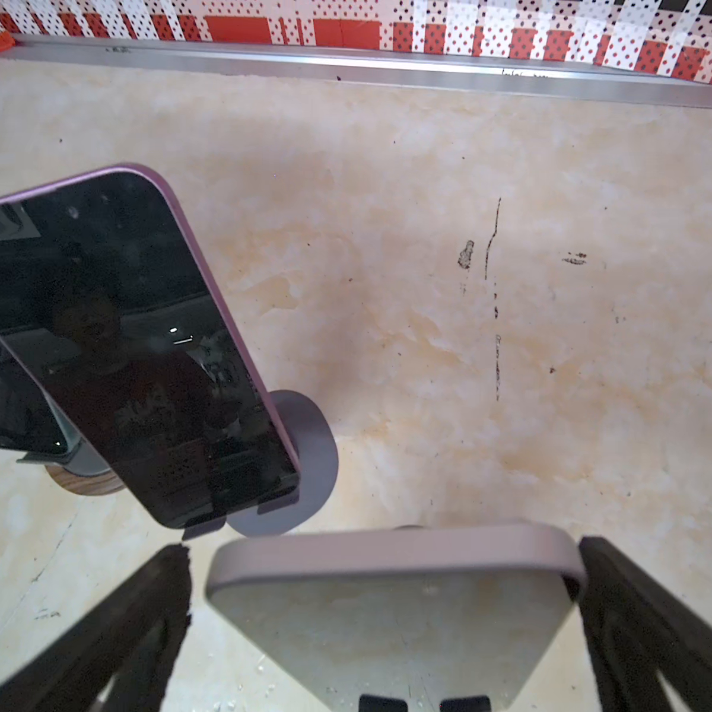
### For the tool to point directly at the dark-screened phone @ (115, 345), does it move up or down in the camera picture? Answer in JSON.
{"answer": "up"}

